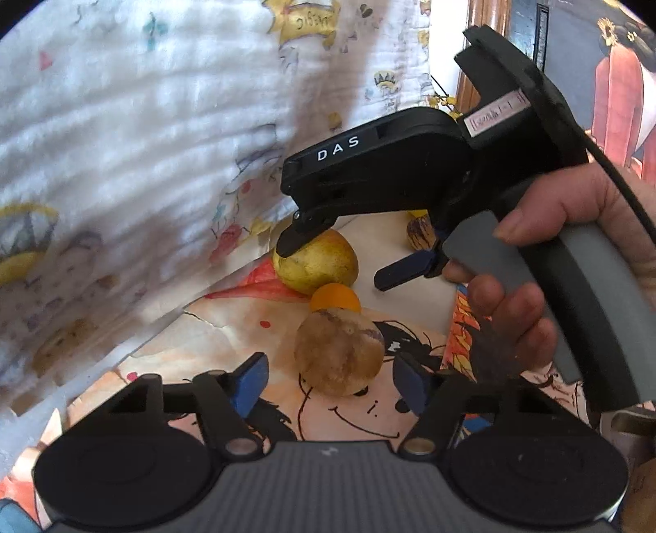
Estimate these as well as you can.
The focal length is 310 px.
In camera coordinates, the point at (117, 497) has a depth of 3 centimeters.
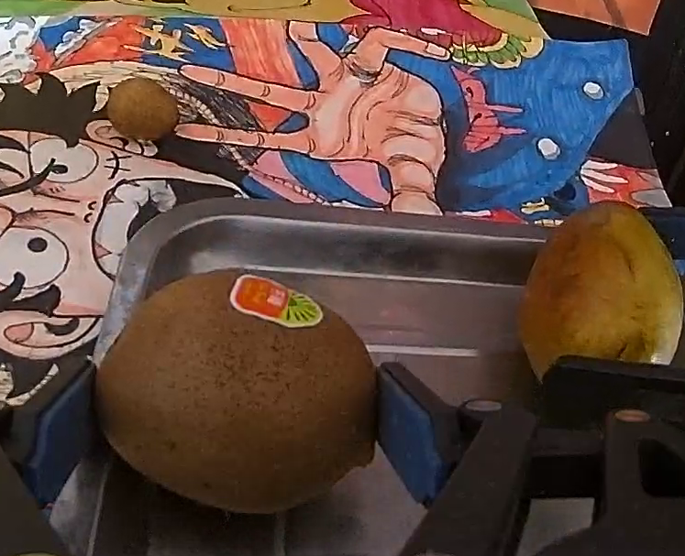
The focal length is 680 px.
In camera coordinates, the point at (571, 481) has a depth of 10 centimeters.
